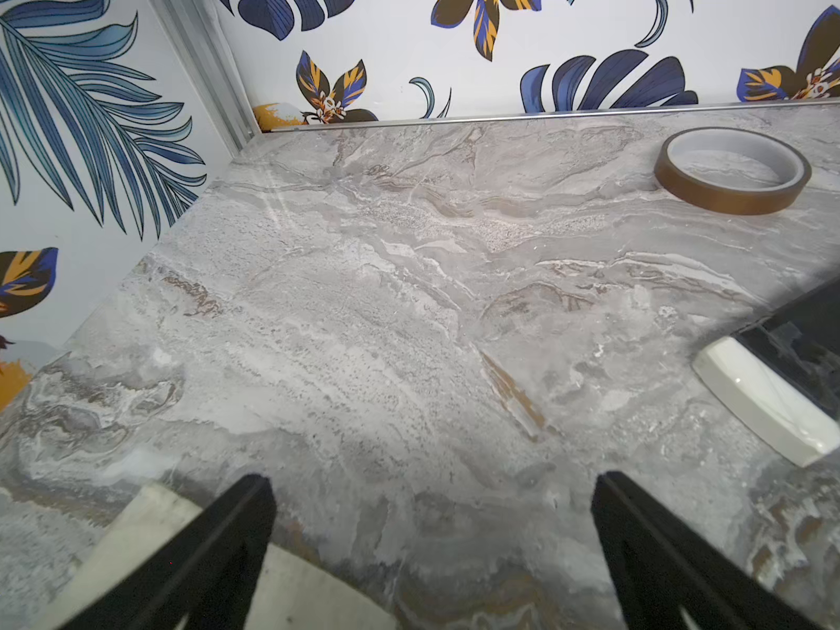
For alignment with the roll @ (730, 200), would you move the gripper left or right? right
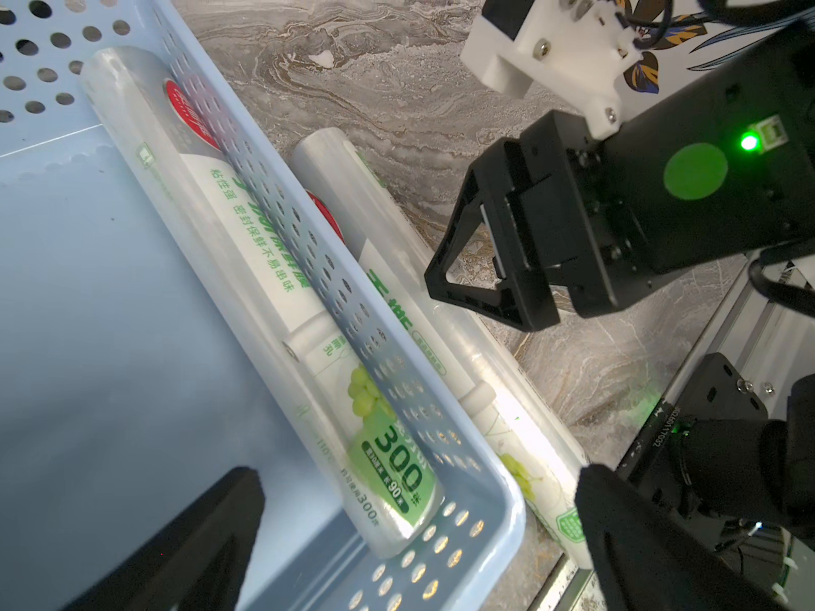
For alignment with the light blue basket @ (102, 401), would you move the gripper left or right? left
